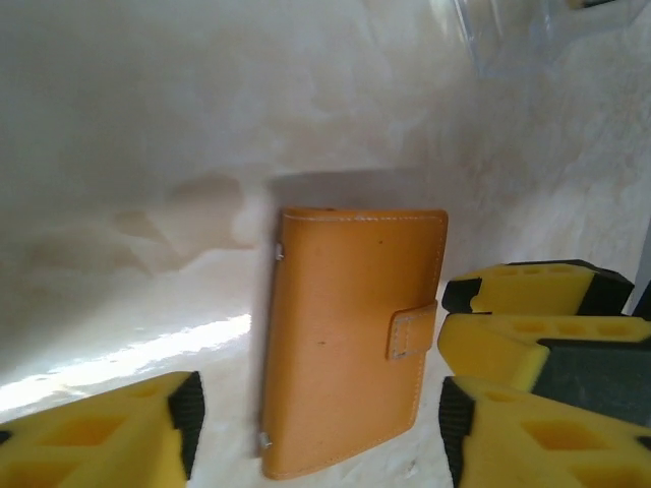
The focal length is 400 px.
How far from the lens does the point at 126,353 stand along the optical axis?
0.382 feet

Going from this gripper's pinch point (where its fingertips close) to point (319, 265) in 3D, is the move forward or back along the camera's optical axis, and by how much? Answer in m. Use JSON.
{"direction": "forward", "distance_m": 0.042}

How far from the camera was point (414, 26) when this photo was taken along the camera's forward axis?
0.160 m

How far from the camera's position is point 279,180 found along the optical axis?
0.448ft

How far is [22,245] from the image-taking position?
9.5 centimetres

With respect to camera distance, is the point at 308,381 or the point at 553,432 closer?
the point at 553,432

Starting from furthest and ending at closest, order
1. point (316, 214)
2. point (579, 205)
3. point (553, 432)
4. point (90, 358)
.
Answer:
1. point (579, 205)
2. point (316, 214)
3. point (90, 358)
4. point (553, 432)

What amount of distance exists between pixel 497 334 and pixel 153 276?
0.109 m

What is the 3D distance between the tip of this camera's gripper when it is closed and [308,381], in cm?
5.4

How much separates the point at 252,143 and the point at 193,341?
2.61 inches

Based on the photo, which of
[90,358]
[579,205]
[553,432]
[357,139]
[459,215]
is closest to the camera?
[553,432]

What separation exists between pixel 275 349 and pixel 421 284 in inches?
2.57

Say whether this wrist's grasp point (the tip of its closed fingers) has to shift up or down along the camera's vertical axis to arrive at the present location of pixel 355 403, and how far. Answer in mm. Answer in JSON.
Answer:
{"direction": "down", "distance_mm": 28}

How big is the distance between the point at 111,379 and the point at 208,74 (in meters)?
0.092

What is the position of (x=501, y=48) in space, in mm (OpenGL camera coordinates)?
(93, 101, -201)

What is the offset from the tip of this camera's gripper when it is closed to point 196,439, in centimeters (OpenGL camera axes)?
(-2.9, -1.0, 0.3)

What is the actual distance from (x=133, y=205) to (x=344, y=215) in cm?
6.6

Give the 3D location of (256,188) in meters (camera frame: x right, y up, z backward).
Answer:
(-0.020, 0.019, -0.132)

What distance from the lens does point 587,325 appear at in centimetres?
12.9

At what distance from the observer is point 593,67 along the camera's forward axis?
0.281 metres

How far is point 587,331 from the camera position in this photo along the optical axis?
12.7cm

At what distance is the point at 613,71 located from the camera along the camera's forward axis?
308 millimetres

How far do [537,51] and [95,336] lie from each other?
0.849 ft

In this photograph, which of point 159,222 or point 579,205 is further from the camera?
point 579,205

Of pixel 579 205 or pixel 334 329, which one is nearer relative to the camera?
pixel 334 329

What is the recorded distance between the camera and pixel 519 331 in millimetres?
132

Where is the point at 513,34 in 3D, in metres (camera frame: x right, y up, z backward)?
(0.100, 0.109, -0.203)
